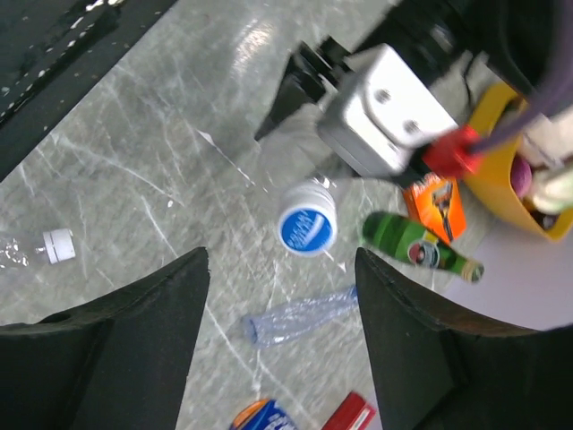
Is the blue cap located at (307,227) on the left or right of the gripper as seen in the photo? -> right
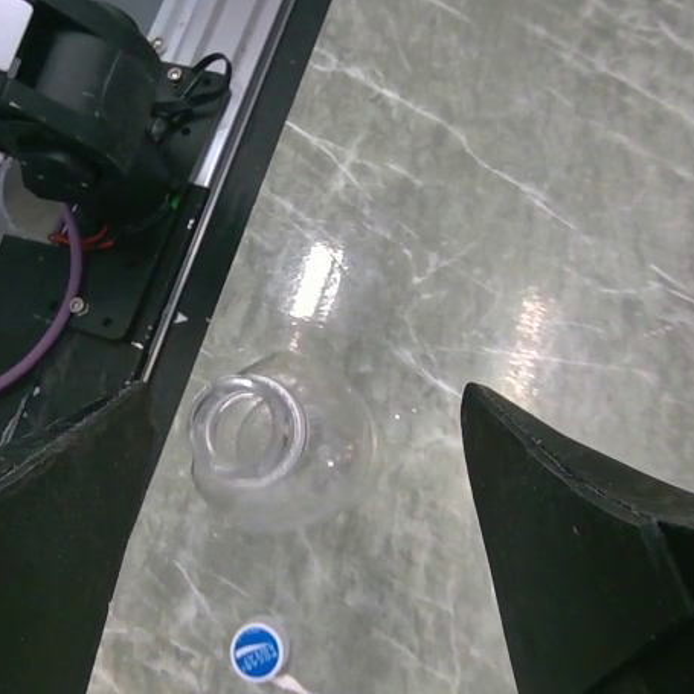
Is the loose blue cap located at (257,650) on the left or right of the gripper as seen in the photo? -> left
